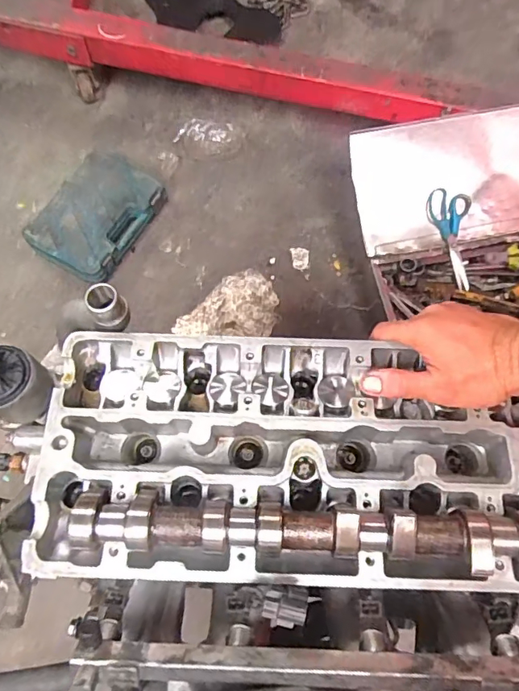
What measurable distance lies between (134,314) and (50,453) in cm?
65.9

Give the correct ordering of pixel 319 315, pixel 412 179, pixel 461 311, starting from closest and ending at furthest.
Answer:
pixel 461 311
pixel 412 179
pixel 319 315

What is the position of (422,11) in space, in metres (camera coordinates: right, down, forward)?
(0.442, -0.905, 1.332)

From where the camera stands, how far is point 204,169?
1.12 meters

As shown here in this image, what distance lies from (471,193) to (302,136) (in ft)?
1.41

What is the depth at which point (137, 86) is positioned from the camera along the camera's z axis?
3.840 ft

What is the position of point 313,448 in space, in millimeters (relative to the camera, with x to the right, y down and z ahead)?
(43, 81, 387)

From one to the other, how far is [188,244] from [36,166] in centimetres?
43.0

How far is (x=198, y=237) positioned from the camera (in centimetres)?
110.6

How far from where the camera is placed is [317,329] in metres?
1.05

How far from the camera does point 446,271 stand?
960mm

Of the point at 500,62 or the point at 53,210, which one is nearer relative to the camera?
the point at 53,210

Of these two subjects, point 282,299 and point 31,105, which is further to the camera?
point 31,105

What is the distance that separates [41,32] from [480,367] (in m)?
1.16

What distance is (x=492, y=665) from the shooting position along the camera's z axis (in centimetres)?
32.6

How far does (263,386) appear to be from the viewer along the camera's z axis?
428 mm

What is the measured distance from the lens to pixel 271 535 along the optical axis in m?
0.35

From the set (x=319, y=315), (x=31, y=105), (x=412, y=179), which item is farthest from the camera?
(x=31, y=105)

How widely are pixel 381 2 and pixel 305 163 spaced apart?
58.5cm

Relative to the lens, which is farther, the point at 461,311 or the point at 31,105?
the point at 31,105

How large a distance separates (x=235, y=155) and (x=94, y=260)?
42.2cm

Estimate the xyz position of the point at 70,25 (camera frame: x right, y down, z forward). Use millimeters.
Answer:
(-397, -674, 1034)

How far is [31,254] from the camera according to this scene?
42.02 inches
